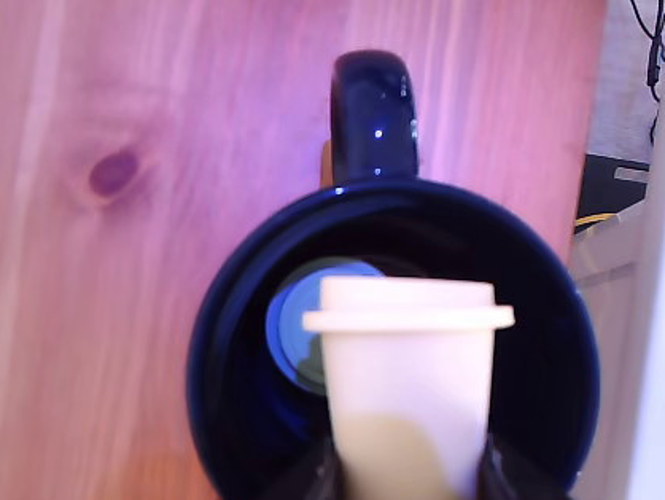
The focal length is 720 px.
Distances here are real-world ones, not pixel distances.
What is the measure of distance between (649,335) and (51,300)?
190 millimetres

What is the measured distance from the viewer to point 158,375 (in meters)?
0.230

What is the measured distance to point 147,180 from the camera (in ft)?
0.767

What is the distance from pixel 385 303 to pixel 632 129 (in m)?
0.979

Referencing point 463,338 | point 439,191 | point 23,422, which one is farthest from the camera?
point 23,422

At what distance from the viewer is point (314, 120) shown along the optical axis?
23.7cm

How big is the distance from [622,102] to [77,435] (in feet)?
3.056

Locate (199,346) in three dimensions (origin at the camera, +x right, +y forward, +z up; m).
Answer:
(-0.025, 0.138, -0.018)

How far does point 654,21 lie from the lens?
100.7 centimetres

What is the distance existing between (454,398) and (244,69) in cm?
16.0

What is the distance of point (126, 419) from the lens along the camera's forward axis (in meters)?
0.229

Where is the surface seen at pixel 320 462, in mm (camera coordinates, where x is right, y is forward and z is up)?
(-2, 113, -34)

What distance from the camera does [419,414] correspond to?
10.6 centimetres

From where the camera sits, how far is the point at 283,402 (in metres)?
0.179

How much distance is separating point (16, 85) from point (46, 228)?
45mm

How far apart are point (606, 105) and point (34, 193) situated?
35.41 inches

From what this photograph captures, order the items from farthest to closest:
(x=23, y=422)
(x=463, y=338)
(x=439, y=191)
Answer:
(x=23, y=422) > (x=439, y=191) > (x=463, y=338)

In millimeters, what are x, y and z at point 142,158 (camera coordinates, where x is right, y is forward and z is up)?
(-60, 234, 29)

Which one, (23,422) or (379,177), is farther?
(23,422)

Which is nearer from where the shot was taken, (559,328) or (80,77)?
(559,328)

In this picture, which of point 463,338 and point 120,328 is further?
point 120,328

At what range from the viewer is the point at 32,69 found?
0.234 metres

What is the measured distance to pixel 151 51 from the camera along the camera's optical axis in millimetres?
236
